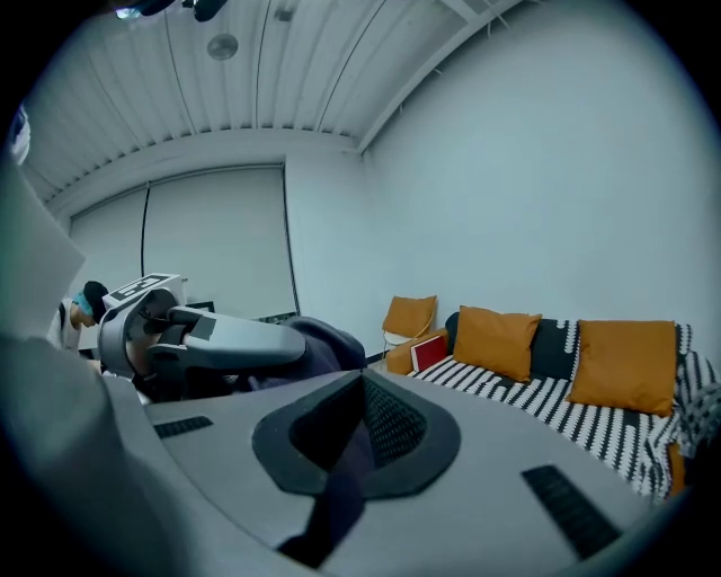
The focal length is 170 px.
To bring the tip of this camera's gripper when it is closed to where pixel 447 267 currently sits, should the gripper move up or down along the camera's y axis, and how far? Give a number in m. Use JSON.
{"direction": "up", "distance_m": 0.206}

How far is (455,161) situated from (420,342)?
55.21 inches

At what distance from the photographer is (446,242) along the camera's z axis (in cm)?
128.3

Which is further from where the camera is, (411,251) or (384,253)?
(384,253)

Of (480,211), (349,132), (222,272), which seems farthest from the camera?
(349,132)

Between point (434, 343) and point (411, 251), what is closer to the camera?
point (434, 343)

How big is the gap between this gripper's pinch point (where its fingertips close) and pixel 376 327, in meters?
1.959

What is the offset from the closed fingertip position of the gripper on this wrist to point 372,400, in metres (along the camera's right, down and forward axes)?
(0.013, 0.016, -0.015)

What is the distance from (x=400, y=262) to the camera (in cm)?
179.7

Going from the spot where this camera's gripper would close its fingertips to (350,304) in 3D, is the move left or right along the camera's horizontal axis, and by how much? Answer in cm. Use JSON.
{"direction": "left", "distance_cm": 11.8}

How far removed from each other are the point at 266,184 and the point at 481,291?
249.9cm

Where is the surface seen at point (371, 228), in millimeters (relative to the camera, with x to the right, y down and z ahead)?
(114, -722, 2047)

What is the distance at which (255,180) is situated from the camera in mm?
1687

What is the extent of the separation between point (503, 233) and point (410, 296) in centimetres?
103.6

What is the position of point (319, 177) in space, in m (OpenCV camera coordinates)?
(-0.515, -1.315, 1.820)

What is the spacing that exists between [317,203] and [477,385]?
7.033 ft

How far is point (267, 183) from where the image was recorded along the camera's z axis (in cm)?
175.1

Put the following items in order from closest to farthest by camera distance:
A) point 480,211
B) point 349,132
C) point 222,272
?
1. point 480,211
2. point 222,272
3. point 349,132

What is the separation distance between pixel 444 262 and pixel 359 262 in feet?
3.141

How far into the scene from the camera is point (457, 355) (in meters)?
1.035

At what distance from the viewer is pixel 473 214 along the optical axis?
1.041 m

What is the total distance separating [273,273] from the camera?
1.761 m

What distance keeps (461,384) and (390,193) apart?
6.248 feet

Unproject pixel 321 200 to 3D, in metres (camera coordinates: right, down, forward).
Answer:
(-0.468, -1.000, 1.820)

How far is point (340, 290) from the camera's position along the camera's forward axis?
1858 mm

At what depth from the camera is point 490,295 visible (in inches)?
39.99
